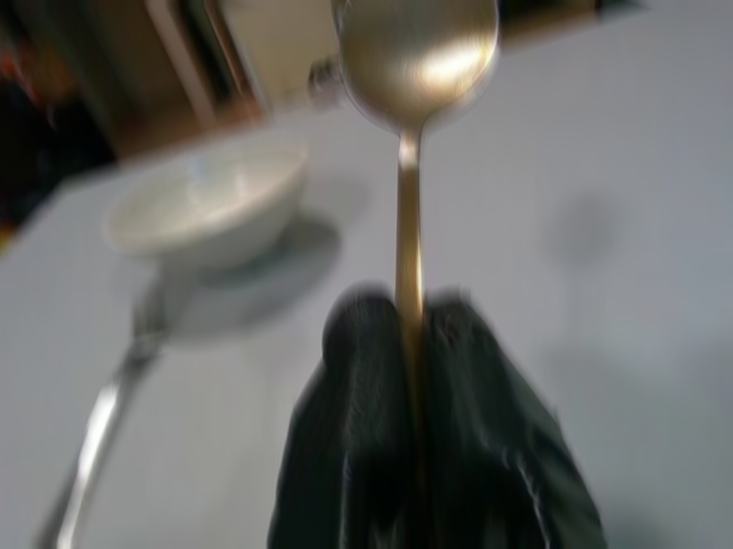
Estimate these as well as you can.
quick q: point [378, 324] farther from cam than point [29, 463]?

Nope.

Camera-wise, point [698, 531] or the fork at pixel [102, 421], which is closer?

Point [698, 531].

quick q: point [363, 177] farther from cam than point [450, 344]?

Yep.

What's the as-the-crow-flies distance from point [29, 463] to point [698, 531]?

Approximately 0.321 m.

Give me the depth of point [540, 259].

Approximately 0.293 m.

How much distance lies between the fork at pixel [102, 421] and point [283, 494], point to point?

Approximately 0.265 m.

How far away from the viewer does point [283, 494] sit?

Approximately 0.062 m.

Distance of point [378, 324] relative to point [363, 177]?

Approximately 0.375 m.

